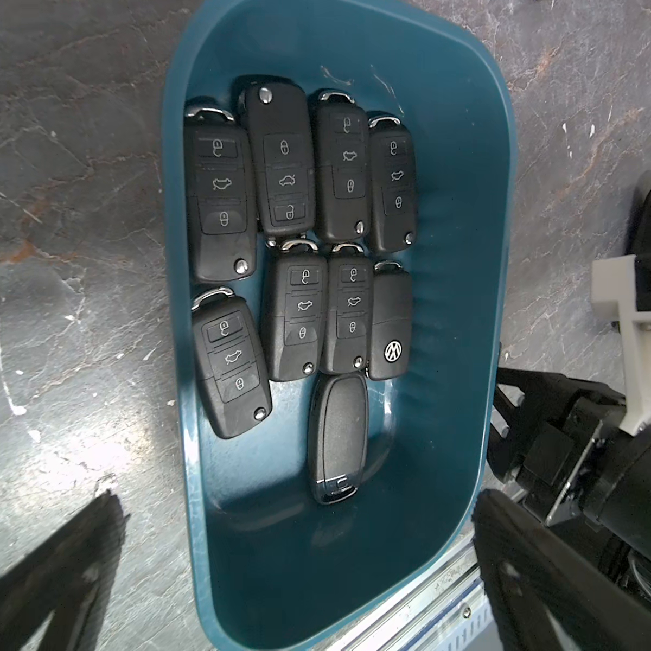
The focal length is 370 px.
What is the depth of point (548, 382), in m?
0.207
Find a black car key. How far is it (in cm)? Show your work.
Location: (229, 353)
Edges: (215, 289), (243, 432)
Size in pixels = √((243 - 215)² + (432 - 289)²) = 146 px
Real size ≈ 6.8 cm
Depth = focal length · real size / size in pixels = 370 · 6.8 / 146 = 17.2 cm
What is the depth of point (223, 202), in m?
0.156
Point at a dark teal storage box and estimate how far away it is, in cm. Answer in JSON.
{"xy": [297, 563], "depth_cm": 19.8}
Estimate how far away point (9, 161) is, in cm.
13.6
